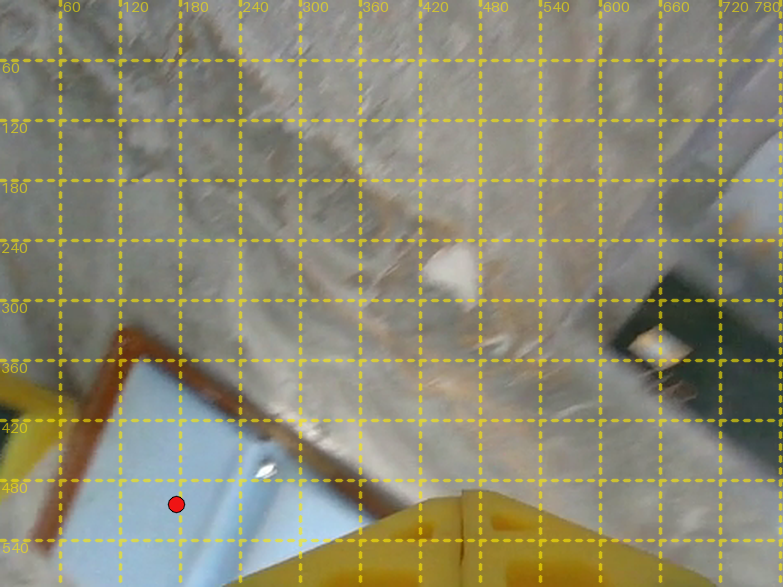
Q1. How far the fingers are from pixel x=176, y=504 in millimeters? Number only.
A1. 182

